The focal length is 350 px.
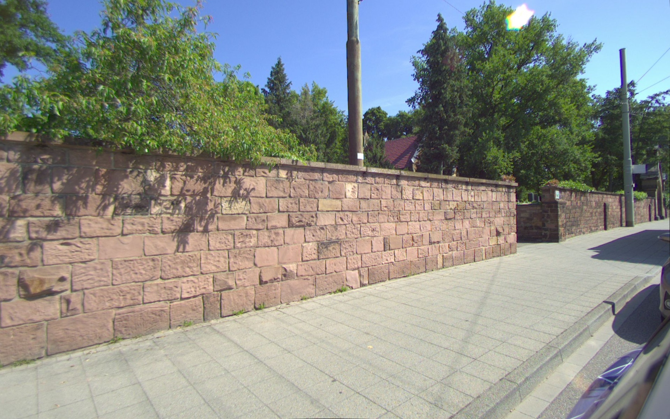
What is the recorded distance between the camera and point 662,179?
96.6ft

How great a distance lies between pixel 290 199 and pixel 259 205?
518 millimetres

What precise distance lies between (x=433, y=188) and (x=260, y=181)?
404 cm

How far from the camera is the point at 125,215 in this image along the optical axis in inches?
140

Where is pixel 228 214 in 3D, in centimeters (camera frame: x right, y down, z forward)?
(-126, 11, 427)

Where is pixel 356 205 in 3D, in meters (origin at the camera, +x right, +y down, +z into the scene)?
(0.43, 0.01, 5.72)

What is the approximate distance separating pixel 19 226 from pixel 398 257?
5.25 meters

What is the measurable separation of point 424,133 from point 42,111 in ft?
59.8

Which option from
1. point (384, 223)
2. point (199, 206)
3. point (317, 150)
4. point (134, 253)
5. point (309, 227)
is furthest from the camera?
point (317, 150)

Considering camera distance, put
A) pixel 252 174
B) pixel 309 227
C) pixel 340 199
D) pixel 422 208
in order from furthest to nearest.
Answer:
pixel 422 208
pixel 340 199
pixel 309 227
pixel 252 174

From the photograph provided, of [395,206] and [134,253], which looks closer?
[134,253]

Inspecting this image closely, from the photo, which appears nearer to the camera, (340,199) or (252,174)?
(252,174)

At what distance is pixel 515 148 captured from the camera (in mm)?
28931

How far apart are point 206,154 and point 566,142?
107 feet

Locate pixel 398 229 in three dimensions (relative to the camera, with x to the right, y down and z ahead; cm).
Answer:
(126, 42, 641)

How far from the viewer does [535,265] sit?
25.0 feet

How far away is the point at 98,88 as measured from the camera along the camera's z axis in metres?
3.15

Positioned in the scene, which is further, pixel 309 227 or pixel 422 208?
pixel 422 208

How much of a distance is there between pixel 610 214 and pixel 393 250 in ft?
59.0

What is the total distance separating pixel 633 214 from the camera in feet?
67.8

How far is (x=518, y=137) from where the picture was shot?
2806 cm

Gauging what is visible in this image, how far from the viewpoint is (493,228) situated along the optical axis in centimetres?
890

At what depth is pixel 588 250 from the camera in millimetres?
10419
